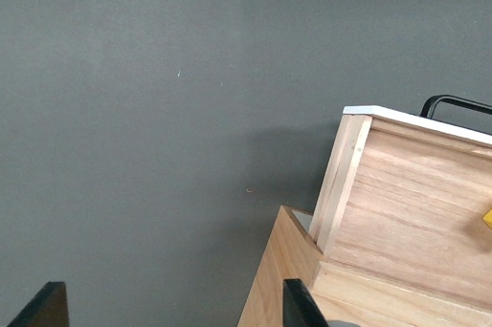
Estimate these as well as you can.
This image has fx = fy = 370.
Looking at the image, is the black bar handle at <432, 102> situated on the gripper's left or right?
Right, that's it.
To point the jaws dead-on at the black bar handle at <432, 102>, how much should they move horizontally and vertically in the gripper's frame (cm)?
Move 26 cm right and 11 cm up.
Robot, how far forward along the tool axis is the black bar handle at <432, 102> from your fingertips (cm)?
25 cm from the fingertips.
